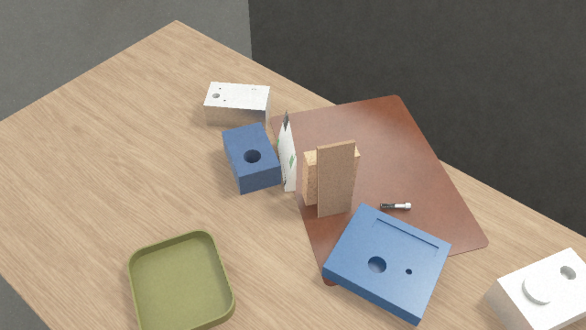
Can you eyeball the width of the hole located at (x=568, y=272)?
23 millimeters.
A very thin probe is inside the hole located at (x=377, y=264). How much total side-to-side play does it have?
30 millimeters.
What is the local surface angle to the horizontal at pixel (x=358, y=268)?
0°.
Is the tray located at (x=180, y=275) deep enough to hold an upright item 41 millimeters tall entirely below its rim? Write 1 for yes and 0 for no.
0
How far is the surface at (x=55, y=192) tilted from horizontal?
0°.
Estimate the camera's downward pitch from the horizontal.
50°.
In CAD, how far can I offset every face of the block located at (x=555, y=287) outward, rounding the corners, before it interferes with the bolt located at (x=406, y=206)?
180 millimeters.
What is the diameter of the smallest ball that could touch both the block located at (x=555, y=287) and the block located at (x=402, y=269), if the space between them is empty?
74 millimeters.
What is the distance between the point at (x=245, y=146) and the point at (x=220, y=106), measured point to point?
118 millimeters.
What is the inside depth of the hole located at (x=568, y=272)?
17 millimeters.
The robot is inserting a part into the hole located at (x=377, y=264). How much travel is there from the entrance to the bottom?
17 millimeters.
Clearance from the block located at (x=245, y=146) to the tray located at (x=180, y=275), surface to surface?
102 millimeters.
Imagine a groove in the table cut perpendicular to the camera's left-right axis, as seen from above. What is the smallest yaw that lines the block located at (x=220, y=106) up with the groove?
85°.
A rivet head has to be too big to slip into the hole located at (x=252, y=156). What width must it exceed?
33 millimeters.
